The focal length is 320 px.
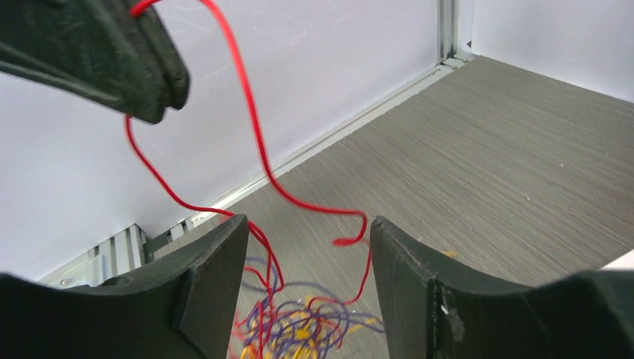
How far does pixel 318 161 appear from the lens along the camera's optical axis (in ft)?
1.826

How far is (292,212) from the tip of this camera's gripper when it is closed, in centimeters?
34.9

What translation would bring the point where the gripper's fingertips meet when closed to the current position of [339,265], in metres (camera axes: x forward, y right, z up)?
(0.263, 0.036, -0.087)

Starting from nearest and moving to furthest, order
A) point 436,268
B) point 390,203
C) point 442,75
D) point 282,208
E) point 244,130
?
point 436,268 → point 390,203 → point 282,208 → point 244,130 → point 442,75

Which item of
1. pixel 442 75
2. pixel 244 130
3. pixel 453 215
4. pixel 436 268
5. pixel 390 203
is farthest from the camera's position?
pixel 442 75

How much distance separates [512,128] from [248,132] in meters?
0.435

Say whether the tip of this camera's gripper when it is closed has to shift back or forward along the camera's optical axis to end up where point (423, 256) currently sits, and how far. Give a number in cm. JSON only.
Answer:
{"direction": "back", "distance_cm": 5.6}

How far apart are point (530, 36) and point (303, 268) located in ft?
1.766

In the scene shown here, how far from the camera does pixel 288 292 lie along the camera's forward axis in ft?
1.344

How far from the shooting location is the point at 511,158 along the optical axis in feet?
1.465

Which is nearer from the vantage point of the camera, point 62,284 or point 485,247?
point 485,247

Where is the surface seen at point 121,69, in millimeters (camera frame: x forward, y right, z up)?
(88, -53, 31)

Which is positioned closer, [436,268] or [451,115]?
[436,268]

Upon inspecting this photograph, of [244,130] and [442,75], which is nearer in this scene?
[244,130]

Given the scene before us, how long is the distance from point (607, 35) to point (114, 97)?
0.614 m

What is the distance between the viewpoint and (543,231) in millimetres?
366

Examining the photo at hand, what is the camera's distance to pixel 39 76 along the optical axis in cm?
9.2

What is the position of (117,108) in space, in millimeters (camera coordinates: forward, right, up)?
(94, -57, 22)

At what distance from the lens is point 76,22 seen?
84 millimetres

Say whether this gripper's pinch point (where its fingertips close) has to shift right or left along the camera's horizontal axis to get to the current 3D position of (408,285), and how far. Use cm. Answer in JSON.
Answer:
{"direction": "right", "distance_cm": 3.0}

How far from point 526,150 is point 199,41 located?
1.622 feet

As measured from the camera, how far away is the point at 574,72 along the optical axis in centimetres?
50.8

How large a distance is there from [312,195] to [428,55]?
17.27 inches

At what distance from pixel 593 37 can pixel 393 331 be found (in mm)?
582

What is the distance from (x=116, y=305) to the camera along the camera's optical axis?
5.1 centimetres

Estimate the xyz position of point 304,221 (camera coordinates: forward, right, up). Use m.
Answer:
(0.479, -0.012, -0.056)

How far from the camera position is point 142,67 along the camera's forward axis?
8.7cm
